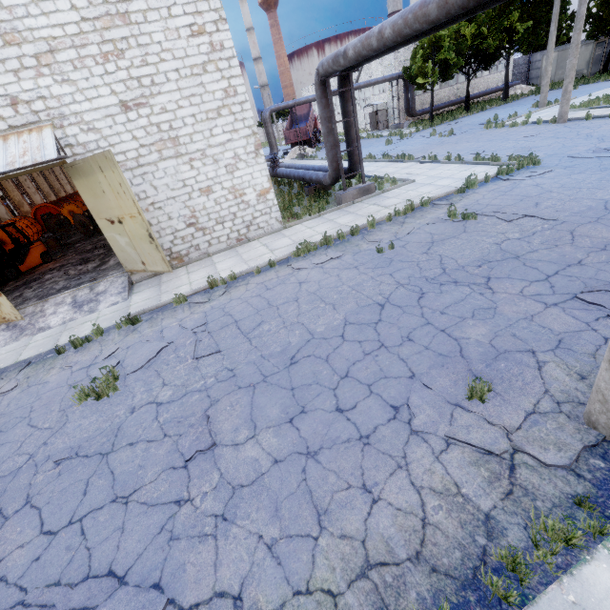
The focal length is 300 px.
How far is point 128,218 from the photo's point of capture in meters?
9.77

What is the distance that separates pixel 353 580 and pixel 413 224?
31.0 ft

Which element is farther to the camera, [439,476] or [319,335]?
[319,335]

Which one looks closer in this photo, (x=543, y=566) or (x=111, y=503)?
(x=543, y=566)

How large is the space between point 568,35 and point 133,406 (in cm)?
6433

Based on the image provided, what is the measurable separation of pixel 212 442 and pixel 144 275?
9496mm

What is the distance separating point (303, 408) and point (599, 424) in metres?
3.60

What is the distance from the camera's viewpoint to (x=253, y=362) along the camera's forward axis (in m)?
6.00

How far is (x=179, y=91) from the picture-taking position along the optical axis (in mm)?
10141

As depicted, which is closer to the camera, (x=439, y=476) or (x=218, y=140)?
(x=439, y=476)

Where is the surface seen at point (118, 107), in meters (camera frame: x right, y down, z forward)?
(-5.93, -6.29, 9.70)

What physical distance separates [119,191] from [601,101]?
29911mm

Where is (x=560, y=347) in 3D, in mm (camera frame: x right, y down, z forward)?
(3868, 641, 4609)

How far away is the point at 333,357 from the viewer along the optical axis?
558 centimetres

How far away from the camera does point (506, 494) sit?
321cm

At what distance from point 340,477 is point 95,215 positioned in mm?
11407

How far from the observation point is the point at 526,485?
323cm

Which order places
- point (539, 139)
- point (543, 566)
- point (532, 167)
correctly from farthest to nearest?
point (539, 139)
point (532, 167)
point (543, 566)

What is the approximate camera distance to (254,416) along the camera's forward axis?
486 centimetres

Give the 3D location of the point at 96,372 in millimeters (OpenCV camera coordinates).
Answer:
(-4750, 1533, 6957)

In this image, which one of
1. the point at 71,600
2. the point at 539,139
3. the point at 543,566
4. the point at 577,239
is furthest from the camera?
the point at 539,139

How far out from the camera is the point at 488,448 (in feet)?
11.6

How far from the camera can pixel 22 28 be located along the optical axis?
27.2ft
